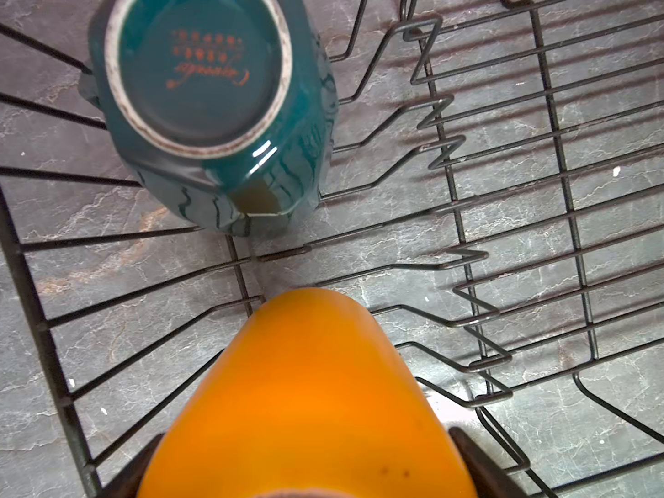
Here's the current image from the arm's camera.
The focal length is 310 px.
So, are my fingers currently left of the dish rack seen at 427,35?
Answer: Yes
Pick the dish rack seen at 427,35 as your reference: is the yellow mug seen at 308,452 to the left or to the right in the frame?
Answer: Left
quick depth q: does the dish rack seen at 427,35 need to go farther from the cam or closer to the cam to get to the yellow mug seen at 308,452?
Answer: Closer
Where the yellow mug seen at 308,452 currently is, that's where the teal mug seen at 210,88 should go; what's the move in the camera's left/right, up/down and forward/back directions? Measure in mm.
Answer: 25 mm to the right / 77 mm down / 17 mm back
